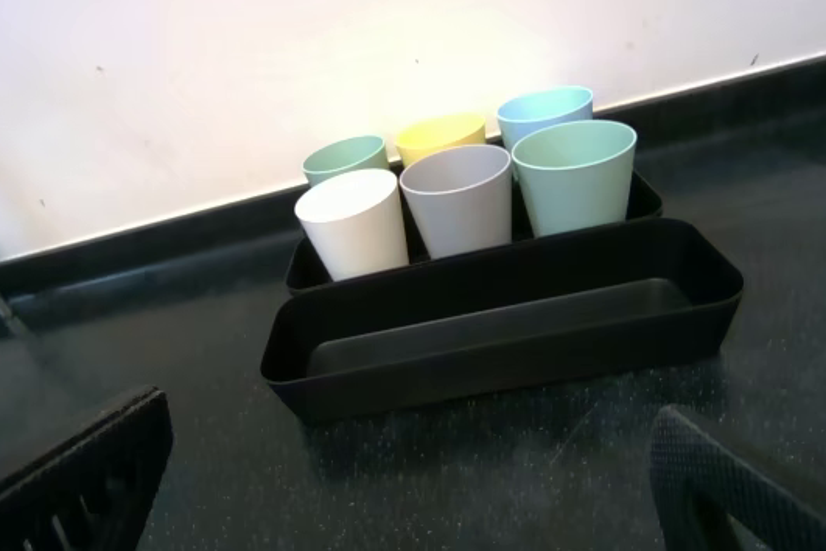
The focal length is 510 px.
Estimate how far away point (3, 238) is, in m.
0.572
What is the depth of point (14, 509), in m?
0.068
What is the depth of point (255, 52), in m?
0.452
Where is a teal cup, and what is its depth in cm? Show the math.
Location: (588, 187)
Edge pixels: (520, 186), (631, 163)
Span in the image = sqrt((631 - 520)^2 + (186 - 163)^2) = 113 px
True span: about 6.6 cm
Distance from the camera = focal length * true span / span in the image = 510 * 6.6 / 113 = 29.8 cm
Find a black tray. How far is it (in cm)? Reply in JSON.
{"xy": [605, 299], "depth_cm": 32.0}
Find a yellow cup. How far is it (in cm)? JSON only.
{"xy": [467, 123], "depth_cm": 43.9}
